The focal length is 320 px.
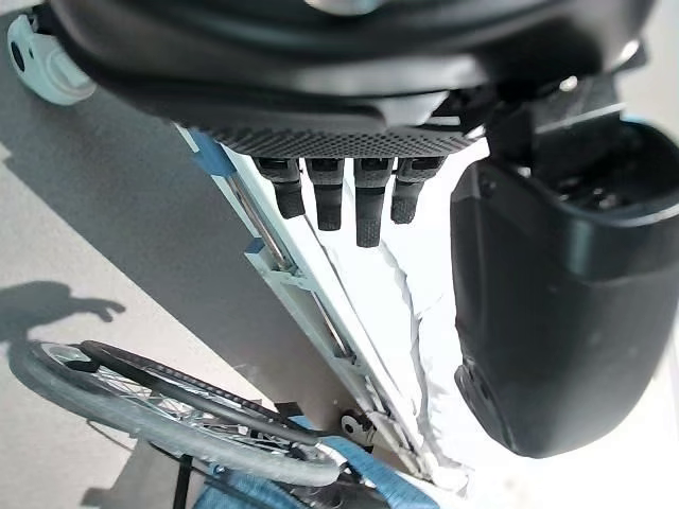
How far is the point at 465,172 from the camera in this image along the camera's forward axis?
68mm

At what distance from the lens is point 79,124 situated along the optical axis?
53.9 centimetres

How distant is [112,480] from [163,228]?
52.4 centimetres

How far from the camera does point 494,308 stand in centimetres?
6.5

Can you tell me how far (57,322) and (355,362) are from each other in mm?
538

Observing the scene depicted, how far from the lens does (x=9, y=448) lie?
518mm

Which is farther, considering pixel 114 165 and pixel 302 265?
pixel 114 165

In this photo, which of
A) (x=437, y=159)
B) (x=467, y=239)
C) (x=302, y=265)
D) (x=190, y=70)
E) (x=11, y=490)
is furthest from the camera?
(x=11, y=490)

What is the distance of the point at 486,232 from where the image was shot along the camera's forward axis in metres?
0.06

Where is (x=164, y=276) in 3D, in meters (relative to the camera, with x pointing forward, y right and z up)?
(0.670, -0.396, -0.019)

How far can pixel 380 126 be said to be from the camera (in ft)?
0.20

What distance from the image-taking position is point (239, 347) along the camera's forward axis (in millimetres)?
807

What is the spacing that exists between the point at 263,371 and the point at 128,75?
90.0cm

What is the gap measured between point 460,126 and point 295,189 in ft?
0.33

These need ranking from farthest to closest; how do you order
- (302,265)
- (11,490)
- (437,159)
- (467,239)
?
(11,490) → (302,265) → (437,159) → (467,239)

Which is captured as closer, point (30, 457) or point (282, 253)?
point (282, 253)

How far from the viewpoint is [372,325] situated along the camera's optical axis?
0.41 m

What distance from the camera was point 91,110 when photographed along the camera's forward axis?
544 mm

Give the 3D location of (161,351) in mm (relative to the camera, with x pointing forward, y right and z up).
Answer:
(701, -420, -183)

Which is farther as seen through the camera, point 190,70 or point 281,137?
point 281,137

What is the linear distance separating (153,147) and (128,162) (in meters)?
0.05

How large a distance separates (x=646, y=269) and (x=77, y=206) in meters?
0.74

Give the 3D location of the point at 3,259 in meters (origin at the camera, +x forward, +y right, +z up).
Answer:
(0.510, -0.566, 0.013)
